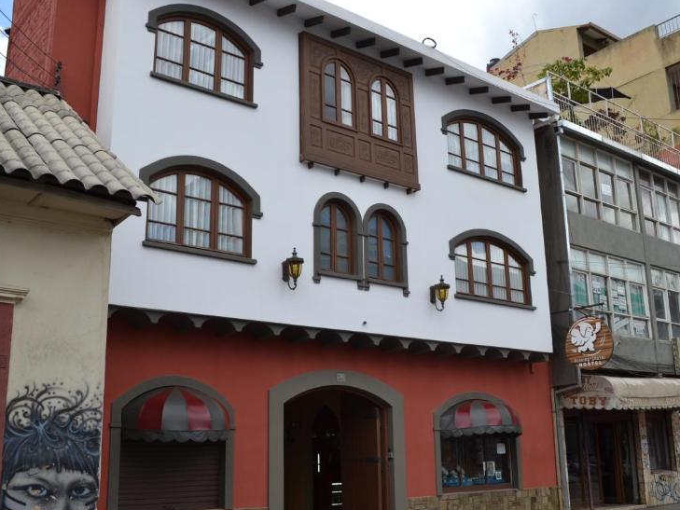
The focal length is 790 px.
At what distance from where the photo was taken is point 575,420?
2078cm

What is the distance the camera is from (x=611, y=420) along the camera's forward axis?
71.5ft

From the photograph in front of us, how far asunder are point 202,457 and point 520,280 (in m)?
8.99

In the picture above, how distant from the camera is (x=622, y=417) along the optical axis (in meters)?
21.8

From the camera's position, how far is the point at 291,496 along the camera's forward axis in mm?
17964

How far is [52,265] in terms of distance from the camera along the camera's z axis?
9088mm

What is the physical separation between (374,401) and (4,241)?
860 cm

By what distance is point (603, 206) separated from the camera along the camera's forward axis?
848 inches

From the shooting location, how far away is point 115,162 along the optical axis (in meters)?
9.82

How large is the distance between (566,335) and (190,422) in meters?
9.80

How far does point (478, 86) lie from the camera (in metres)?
18.1

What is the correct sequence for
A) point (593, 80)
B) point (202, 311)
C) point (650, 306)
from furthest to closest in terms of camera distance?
1. point (593, 80)
2. point (650, 306)
3. point (202, 311)

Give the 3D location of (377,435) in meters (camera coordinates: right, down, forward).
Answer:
(0.74, 3.57, 15.52)

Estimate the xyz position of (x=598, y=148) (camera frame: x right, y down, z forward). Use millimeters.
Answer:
(7140, -2938, 21749)

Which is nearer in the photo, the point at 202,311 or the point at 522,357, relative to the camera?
the point at 202,311

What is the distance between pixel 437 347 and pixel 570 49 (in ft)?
63.5

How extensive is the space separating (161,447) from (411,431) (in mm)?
5448

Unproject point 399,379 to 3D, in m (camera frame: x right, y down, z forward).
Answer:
(1.20, 2.50, 15.84)

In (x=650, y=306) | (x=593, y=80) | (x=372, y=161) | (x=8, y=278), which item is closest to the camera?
(x=8, y=278)

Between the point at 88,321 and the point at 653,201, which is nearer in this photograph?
the point at 88,321

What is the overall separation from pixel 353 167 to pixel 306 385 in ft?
14.2

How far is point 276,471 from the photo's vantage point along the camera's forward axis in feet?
44.0
